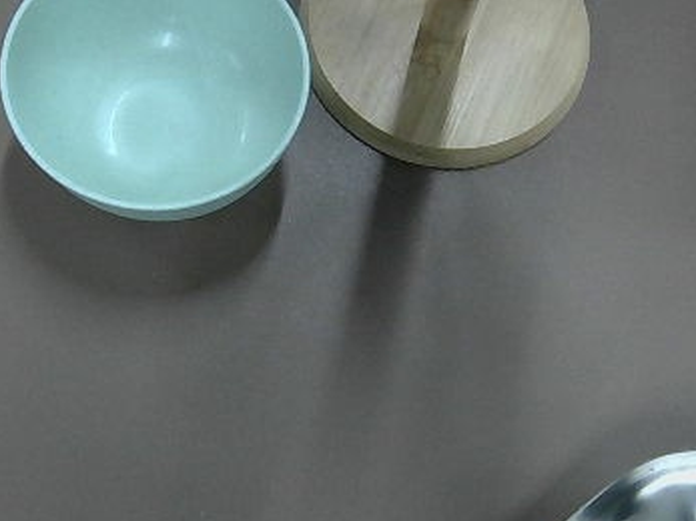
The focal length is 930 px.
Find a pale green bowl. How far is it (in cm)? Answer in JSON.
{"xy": [155, 59], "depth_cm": 45.3}
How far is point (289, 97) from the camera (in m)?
0.419
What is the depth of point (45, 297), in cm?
43.5
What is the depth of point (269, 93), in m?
0.433
